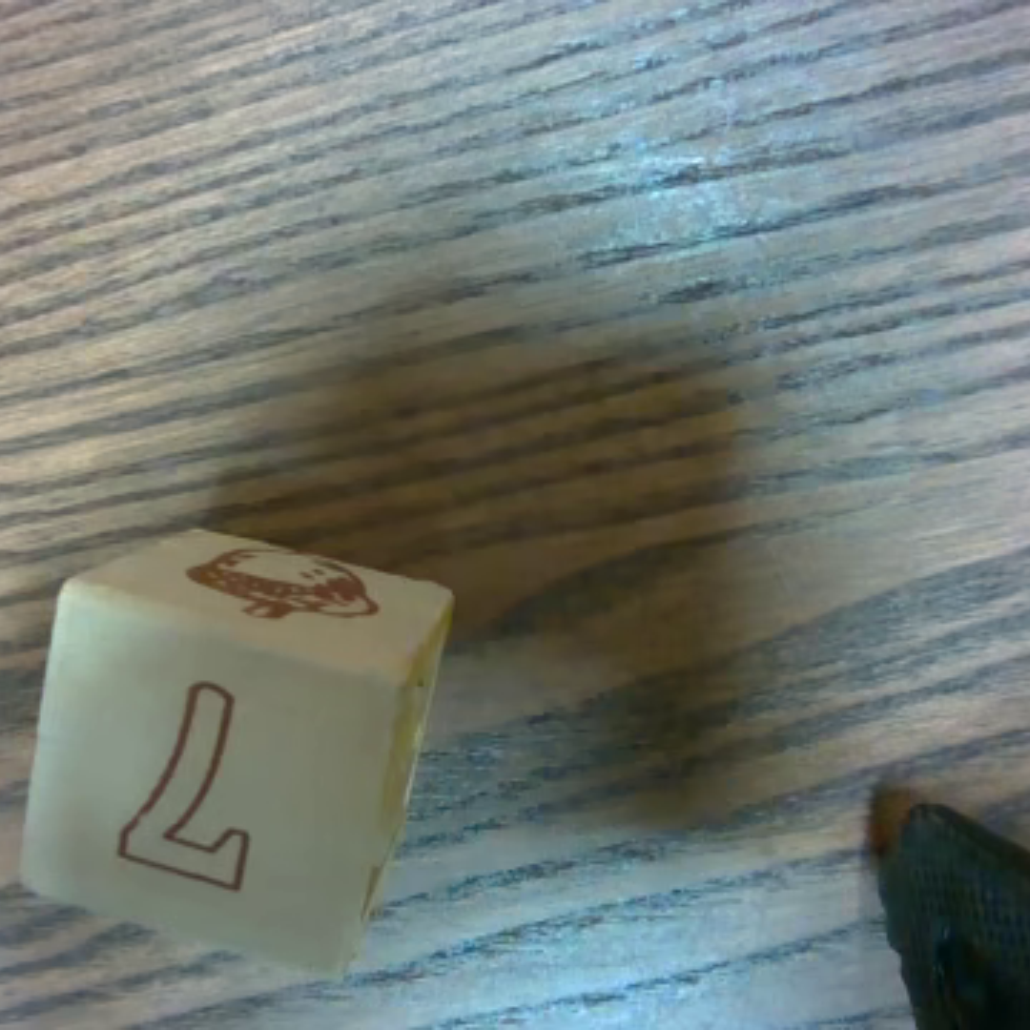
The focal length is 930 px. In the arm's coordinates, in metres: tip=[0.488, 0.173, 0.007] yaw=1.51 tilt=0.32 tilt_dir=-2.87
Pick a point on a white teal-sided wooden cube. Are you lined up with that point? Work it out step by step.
White teal-sided wooden cube: at (244, 653)
Spot straight below the gripper: (454, 803)
Gap right in the image ≈ -0.014 m
Gap up in the image ≈ 0.025 m
Image right, in the arm's axes = (cos(yaw), sin(yaw)) = (cos(1.51), sin(1.51)) = (0.061, 0.998)
Image up, in the arm's axes = (-sin(yaw), cos(yaw)) = (-0.998, 0.061)
Move = gap right × image right + gap up × image up = -0.014 × (0.061, 0.998) + 0.025 × (-0.998, 0.061) = (-0.026, -0.012) m
Target = tip + move = (0.488, 0.173) + (-0.026, -0.012) = (0.462, 0.161) m
Distance to move = √((-0.026)² + (-0.012)²) = 0.029 m
Lined up (within 0.02 m)? 0.029 ≥ 0.02, so no
